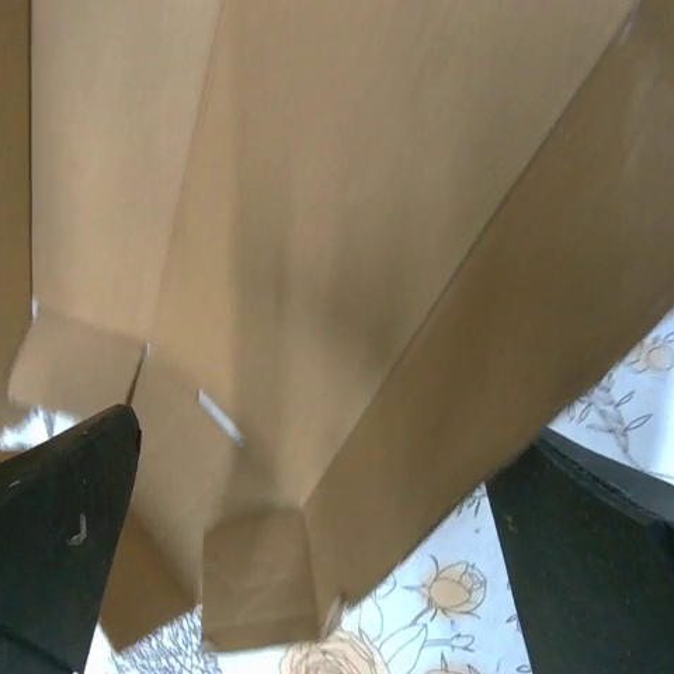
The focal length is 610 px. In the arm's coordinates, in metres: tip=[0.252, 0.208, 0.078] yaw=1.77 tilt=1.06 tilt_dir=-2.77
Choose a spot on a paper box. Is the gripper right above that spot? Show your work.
Paper box: pixel (398, 316)
Going straight down, the gripper lands at: (346, 422)
Error right in the image ≈ 0.021 m
Error up in the image ≈ 0.025 m
Image right, in the arm's axes = (cos(yaw), sin(yaw)) = (cos(1.77), sin(1.77)) = (-0.198, 0.980)
Image up, in the arm's axes = (-sin(yaw), cos(yaw)) = (-0.980, -0.198)
Move = error right × image right + error up × image up = 0.021 × (-0.198, 0.980) + 0.025 × (-0.980, -0.198) = (-0.029, 0.016) m
Goal = tip + move = (0.252, 0.208) + (-0.029, 0.016) = (0.223, 0.224) m
Length of the move = √((-0.029)² + 0.016²) = 0.033 m
Lined up (within 0.02 m)? 0.033 ≥ 0.02, so no
